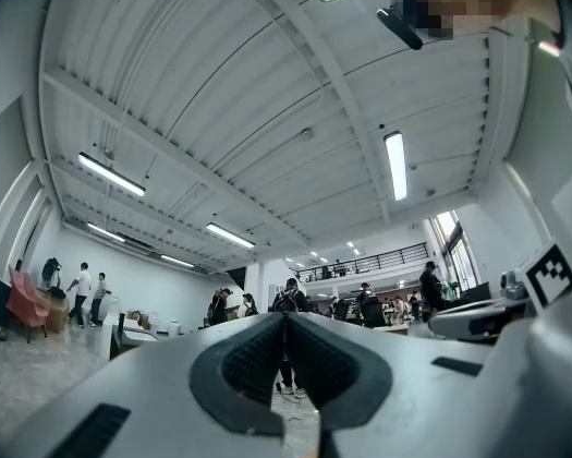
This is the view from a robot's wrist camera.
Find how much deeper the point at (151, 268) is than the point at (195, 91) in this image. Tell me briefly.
10.0 feet.

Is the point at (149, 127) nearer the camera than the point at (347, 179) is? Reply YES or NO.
YES

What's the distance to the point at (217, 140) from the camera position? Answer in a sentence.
It's roughly 5.7 feet from the lens.

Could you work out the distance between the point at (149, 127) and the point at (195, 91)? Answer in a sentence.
It comes to 2.6 feet.

